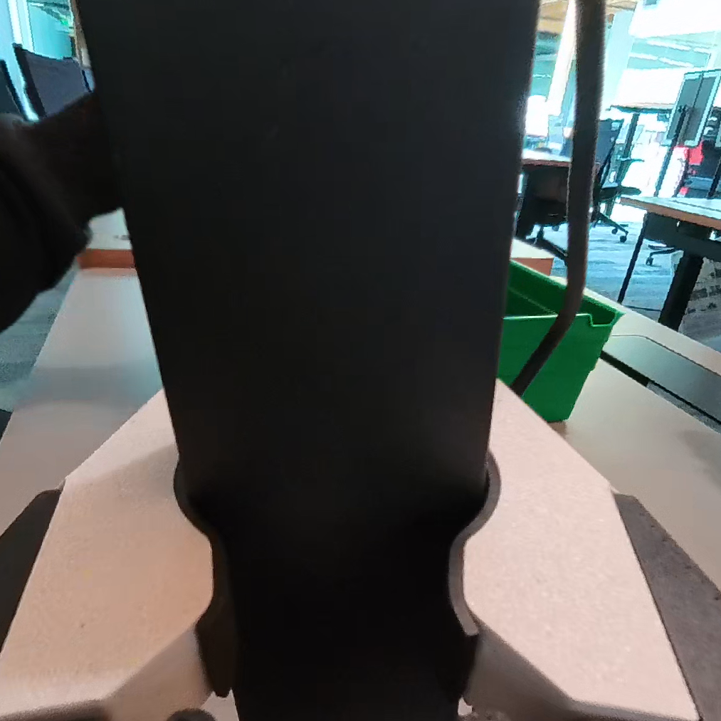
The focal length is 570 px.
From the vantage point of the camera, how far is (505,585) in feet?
0.241

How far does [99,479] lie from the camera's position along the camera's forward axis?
8.9cm

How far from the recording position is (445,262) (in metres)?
0.072

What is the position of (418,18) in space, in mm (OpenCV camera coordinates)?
(6, -34, 61)

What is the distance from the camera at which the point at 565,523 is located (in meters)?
0.084

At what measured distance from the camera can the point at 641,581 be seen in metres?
0.075

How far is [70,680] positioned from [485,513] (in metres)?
0.059

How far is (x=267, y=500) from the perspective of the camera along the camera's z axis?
8.4 cm

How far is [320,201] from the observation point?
6.8cm

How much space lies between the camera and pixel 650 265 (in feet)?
15.637

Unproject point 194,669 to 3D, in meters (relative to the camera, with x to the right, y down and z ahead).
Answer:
(-0.021, 0.038, 0.067)

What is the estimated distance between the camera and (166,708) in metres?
0.064

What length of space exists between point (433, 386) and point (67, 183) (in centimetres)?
41.3

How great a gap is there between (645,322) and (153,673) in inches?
33.33

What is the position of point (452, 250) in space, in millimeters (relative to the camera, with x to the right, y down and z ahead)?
(11, -13, 72)
